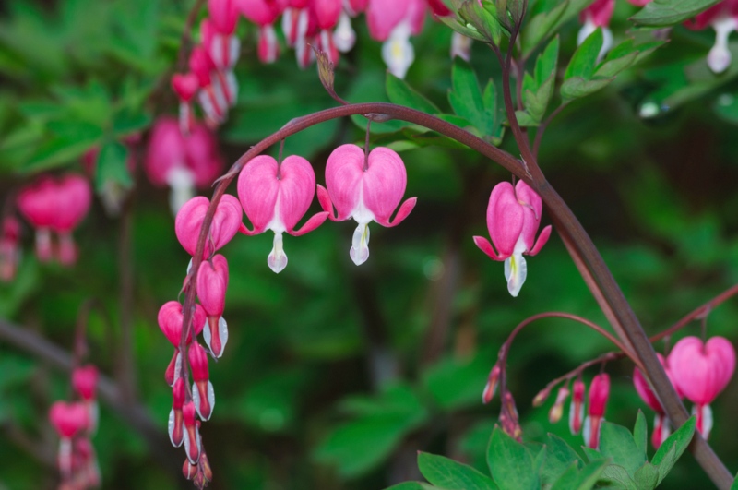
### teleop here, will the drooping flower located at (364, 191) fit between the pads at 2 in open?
Yes

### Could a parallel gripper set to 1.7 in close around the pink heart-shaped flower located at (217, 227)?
Yes

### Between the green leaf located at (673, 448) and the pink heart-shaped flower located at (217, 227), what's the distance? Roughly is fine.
5 in

